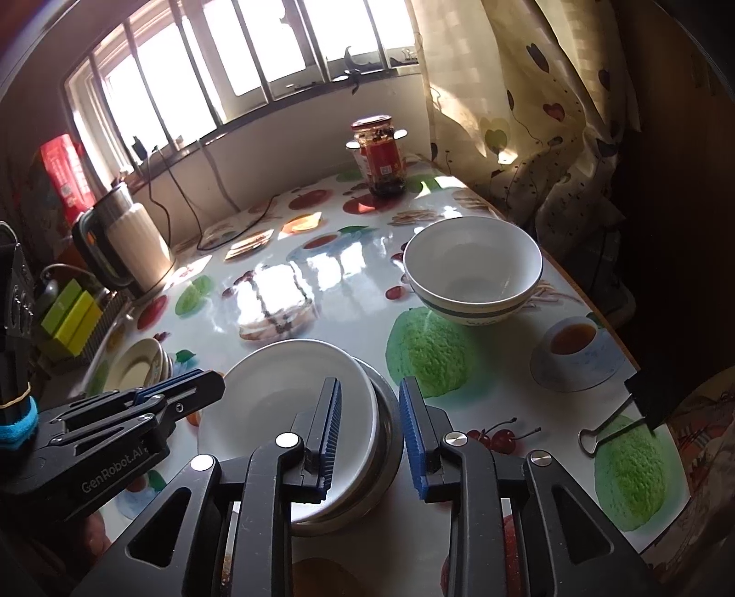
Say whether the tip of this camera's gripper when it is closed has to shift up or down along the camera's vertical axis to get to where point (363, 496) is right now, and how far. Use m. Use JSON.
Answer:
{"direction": "down", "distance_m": 0.060}

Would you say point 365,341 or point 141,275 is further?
point 141,275

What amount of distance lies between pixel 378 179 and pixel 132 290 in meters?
0.52

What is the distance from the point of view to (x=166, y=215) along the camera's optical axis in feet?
1.86

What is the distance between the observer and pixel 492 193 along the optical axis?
19.63 inches

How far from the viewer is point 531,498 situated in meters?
0.05

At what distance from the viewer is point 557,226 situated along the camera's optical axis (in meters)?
0.43

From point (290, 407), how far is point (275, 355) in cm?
3.5

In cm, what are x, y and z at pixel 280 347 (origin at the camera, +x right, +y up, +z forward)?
(-5.5, -2.3, 17.4)

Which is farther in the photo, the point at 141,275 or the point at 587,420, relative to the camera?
the point at 141,275

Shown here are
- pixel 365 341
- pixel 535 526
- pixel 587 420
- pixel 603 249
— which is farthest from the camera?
pixel 603 249

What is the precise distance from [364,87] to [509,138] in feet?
1.14

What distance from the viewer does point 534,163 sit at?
0.42 meters

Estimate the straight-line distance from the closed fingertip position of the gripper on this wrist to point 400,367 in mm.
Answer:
99

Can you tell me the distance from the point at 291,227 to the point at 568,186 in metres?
0.52

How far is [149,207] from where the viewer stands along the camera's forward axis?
1.854 feet

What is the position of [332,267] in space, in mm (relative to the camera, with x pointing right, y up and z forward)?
(-42, 55, 343)

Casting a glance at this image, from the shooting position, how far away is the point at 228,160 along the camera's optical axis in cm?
56.4

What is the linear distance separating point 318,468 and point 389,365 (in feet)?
0.53

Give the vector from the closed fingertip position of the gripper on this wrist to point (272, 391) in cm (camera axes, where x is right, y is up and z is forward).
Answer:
(-6.2, -1.6, 4.2)

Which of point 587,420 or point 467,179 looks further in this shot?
point 467,179

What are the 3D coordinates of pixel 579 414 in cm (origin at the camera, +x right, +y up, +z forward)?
(15.3, -7.4, 15.1)

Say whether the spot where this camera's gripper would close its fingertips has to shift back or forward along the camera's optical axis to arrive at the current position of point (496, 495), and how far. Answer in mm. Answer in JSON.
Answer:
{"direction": "back", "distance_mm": 78}

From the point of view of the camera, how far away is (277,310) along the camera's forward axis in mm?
315

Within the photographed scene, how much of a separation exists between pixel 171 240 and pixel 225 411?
710 millimetres

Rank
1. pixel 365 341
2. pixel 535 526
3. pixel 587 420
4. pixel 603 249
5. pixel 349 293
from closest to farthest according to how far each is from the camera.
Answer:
pixel 535 526 → pixel 587 420 → pixel 365 341 → pixel 349 293 → pixel 603 249

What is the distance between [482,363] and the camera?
0.21 m
